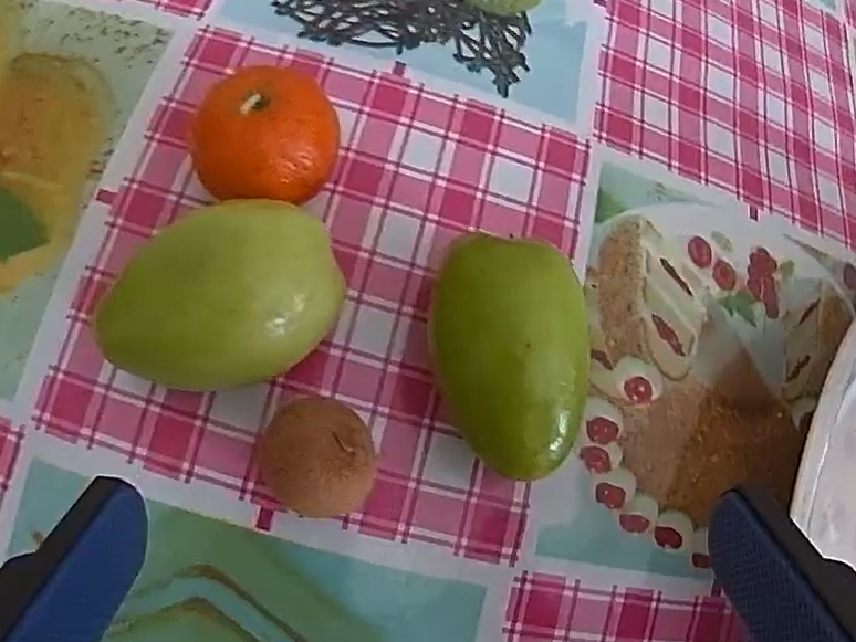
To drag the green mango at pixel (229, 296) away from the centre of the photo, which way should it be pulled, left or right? left
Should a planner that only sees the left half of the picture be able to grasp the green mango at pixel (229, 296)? yes
